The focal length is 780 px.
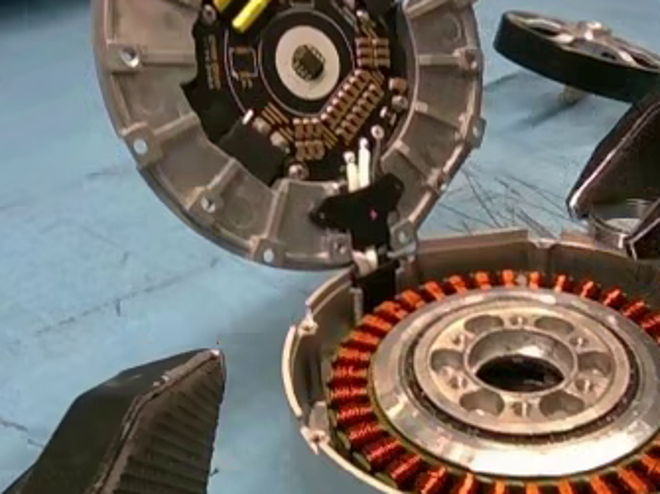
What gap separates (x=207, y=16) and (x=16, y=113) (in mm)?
254

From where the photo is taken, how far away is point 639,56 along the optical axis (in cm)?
33.2

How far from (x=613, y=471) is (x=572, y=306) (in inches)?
1.90

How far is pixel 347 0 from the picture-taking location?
0.182 m

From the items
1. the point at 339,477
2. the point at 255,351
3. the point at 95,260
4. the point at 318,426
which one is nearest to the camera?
the point at 339,477

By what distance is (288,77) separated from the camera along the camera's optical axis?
6.99 inches

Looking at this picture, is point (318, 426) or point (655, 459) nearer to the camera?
point (655, 459)

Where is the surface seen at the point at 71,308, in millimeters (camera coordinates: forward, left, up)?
(232, 75, -19)

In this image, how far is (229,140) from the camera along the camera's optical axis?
171 mm

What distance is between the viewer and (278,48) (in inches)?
6.94

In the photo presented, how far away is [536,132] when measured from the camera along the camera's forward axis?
1.072 ft

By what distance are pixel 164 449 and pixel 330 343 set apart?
0.297ft

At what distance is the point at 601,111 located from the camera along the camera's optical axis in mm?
346

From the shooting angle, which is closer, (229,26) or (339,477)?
(339,477)

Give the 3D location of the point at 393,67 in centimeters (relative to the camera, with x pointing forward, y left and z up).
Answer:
(19.0, -1.5, 4.3)

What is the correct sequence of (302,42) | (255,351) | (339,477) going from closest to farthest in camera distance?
(339,477) → (302,42) → (255,351)

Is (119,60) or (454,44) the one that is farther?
(454,44)

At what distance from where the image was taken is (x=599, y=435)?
0.430 ft

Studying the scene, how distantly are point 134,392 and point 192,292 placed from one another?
0.153 meters

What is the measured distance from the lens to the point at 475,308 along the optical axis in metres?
0.168

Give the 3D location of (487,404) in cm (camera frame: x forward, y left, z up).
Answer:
(14.5, -3.0, -3.1)

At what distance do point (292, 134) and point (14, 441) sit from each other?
9.6 cm

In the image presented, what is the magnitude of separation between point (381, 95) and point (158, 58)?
54 millimetres
